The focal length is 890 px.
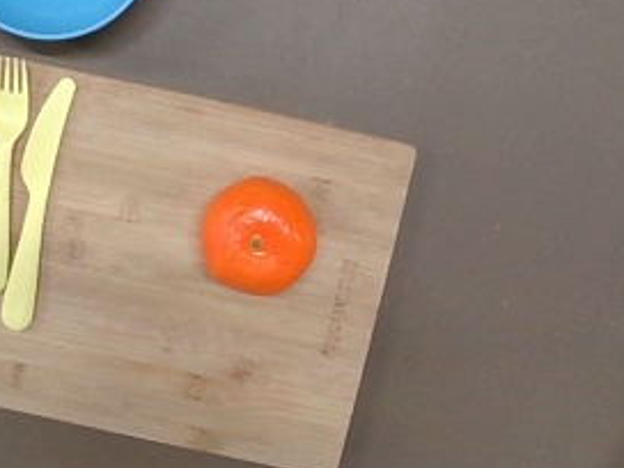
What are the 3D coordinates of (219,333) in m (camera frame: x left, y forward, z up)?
(0.064, 0.606, -0.068)

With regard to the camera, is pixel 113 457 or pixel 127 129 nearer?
pixel 127 129

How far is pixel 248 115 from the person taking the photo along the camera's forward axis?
0.586m

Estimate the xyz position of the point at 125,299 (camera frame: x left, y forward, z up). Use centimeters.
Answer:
(12.8, 59.6, -4.4)

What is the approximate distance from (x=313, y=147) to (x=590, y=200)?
19.4 centimetres

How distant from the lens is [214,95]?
0.593m

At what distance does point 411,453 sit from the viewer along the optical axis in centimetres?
64.3

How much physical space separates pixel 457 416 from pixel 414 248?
0.407ft

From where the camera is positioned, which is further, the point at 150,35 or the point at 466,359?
the point at 466,359

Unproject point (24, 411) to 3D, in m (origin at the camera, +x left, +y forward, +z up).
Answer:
(0.203, 0.611, -0.125)

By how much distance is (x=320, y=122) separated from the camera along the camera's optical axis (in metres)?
0.602

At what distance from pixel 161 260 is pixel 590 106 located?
306mm

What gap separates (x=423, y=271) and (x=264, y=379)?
0.432 ft

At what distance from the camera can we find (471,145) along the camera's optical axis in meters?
0.615

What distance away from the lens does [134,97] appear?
576 mm

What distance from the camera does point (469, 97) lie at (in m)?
0.609

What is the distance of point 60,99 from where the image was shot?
569mm

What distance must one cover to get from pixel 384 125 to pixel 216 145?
11.4 centimetres

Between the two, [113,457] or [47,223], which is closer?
[47,223]

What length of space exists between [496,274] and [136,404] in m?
0.264

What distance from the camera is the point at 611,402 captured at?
652mm
